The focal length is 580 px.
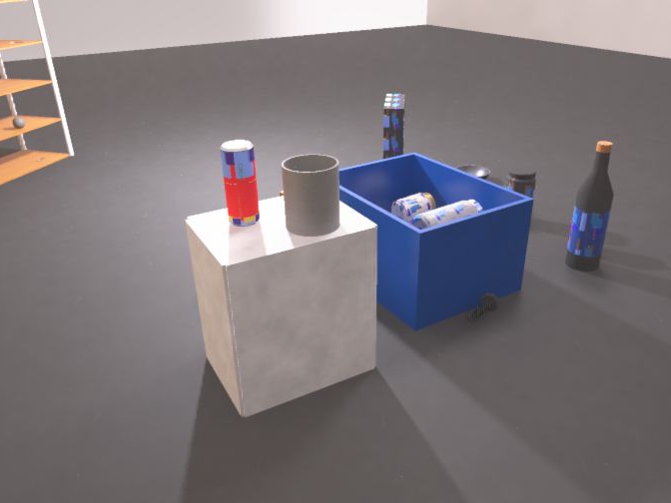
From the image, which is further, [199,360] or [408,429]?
[199,360]

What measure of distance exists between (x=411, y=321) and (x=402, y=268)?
11.3 cm

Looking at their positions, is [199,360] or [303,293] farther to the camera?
[199,360]

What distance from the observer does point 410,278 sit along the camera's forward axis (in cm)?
114.2

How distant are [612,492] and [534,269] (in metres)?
0.651

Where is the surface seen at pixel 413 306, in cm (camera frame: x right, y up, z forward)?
(15.7, -11.1, 115.9)

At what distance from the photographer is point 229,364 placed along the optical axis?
3.126 ft

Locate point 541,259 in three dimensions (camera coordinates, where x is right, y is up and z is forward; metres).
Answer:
(0.510, -0.021, 1.436)

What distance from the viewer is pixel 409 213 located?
1.407m

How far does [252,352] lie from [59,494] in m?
0.341

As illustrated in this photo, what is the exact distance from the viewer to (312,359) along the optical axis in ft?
3.242

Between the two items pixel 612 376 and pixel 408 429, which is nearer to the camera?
pixel 408 429

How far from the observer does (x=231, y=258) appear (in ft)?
2.800

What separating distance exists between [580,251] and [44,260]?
4.406 ft

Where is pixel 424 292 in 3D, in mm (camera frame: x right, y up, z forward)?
(177, -82, 1148)

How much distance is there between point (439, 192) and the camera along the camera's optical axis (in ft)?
4.772

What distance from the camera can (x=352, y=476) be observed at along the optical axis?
85.1cm

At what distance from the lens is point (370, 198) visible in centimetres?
148.8

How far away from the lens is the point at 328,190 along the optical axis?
889 millimetres

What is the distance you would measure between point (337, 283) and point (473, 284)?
39.2 cm

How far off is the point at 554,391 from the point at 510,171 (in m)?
0.741
